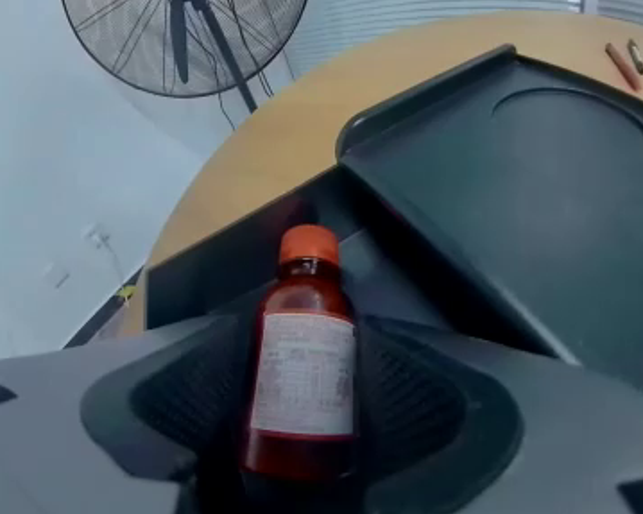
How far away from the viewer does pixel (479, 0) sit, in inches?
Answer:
17.5 inches
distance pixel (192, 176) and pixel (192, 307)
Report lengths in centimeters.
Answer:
121.8 centimeters
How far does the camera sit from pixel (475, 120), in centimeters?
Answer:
10.8 centimeters
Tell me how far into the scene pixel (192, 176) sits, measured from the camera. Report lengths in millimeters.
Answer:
1157 millimeters
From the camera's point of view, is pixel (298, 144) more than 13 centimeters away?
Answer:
yep
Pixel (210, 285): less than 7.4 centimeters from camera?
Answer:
nope
